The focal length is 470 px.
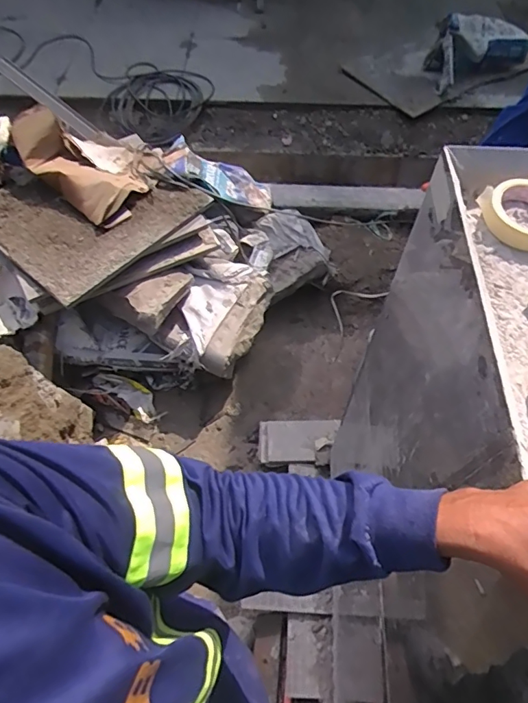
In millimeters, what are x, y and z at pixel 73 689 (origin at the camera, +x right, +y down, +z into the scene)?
(-91, 161, 226)

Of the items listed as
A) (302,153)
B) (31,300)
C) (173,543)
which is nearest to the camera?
(173,543)

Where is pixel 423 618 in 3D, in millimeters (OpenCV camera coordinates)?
(415, 695, 1227)

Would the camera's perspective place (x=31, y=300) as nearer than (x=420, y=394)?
No

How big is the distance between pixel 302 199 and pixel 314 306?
455 millimetres

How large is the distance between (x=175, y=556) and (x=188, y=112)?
240.1 centimetres

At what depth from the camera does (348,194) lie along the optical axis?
193.5cm

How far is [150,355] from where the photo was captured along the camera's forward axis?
5.291ft

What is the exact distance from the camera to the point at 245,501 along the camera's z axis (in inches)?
15.37

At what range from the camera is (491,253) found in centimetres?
53.4

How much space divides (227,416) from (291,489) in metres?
1.26

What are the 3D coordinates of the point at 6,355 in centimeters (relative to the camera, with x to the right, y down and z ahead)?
(-68.1, 1.0, 124.1)

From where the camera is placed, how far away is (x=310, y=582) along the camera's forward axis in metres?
0.38

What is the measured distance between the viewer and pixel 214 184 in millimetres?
1700

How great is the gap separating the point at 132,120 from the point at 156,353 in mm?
1407

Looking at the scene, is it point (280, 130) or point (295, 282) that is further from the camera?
point (280, 130)

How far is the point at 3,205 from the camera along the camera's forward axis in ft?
4.93

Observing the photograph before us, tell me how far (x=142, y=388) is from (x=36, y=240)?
0.59 metres

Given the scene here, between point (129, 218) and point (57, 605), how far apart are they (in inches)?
55.34

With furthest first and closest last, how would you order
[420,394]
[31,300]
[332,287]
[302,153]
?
1. [302,153]
2. [332,287]
3. [31,300]
4. [420,394]

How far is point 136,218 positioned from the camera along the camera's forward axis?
1484 millimetres

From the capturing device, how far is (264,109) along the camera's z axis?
7.588 ft

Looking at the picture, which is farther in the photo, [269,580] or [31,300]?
[31,300]
